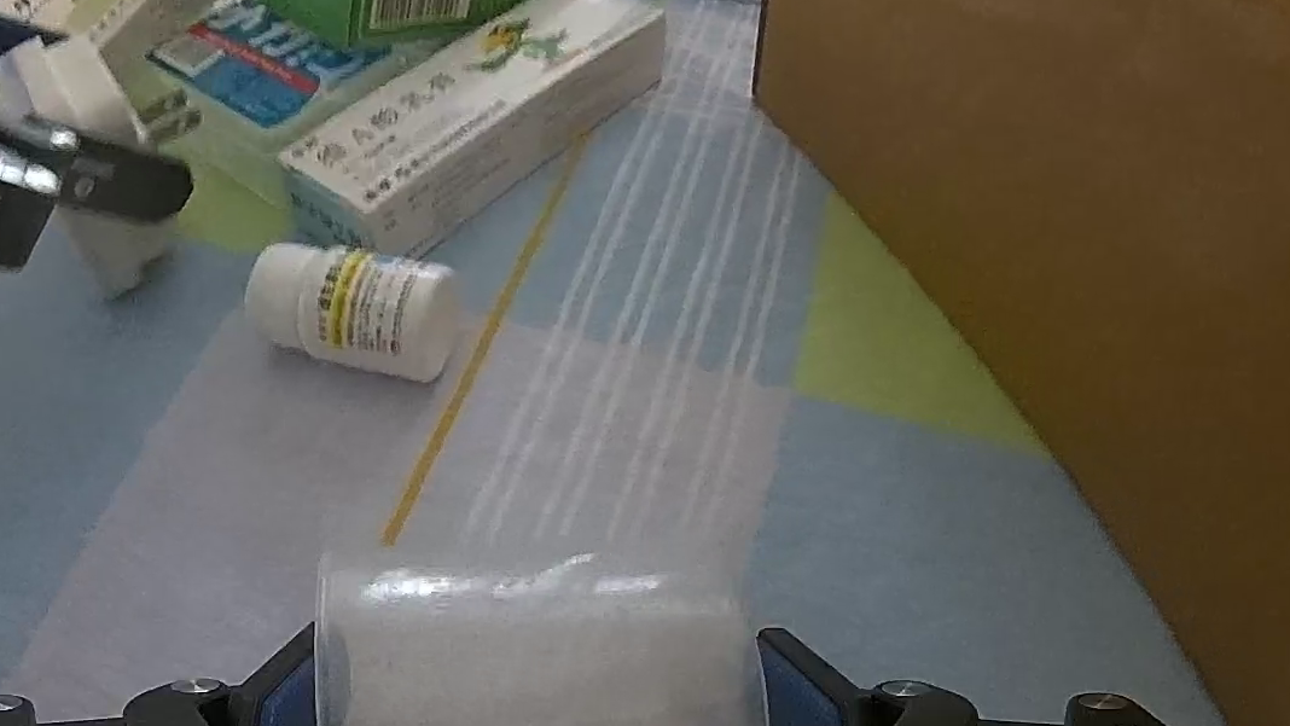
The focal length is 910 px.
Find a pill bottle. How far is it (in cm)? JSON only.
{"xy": [354, 313], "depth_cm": 20.0}
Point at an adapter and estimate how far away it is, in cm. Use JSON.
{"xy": [70, 89], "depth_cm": 18.8}
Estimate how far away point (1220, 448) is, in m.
0.14
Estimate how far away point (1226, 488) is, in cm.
14.3
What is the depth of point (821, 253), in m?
0.22
